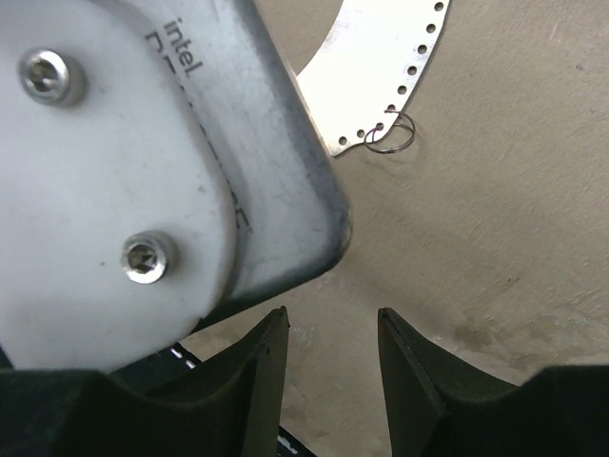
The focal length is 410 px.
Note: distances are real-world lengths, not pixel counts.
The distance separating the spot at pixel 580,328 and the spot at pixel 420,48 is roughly 5.6 inches.
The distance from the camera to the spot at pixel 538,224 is 6.6 inches.
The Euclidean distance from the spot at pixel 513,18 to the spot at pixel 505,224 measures 3.4 inches.
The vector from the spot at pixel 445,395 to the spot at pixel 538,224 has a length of 5.1 inches.
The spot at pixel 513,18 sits 6.6 inches from the camera.
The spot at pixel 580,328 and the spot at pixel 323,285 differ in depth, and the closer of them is the spot at pixel 580,328.
